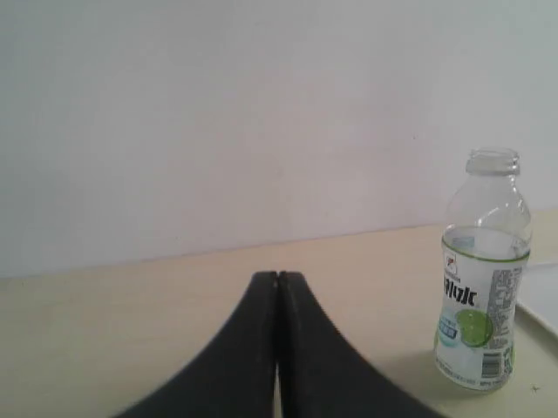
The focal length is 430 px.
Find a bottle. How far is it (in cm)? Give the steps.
Pixel: (486, 232)
Opposite edges: (470, 388), (496, 148)
Size in the image = √((496 − 470)² + (388 − 148)²) = 241 px
Real size ≈ 21.9 cm
Distance from the camera = focal length × real size ÷ size in the image = 430 × 21.9 ÷ 241 = 39.1 cm
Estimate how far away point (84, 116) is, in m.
0.618
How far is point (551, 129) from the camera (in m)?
0.738
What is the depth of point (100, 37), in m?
0.582
